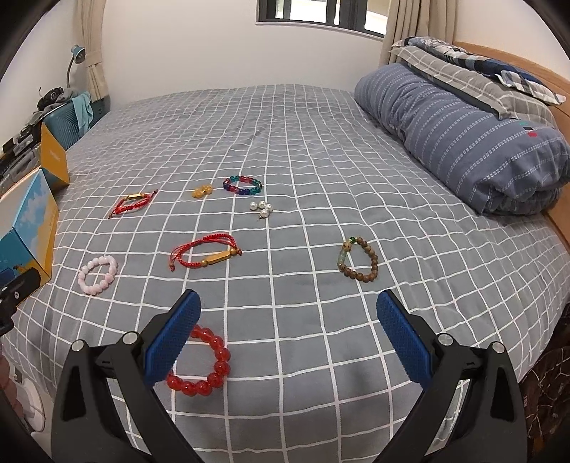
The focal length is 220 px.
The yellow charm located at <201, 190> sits 13.6 in from the camera.
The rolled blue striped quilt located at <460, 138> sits 13.2 in from the camera.
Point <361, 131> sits 26.8 in from the camera.
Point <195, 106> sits 31.8 in from the camera.
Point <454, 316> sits 8.1 in from the camera.
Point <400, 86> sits 22.1 in from the camera.
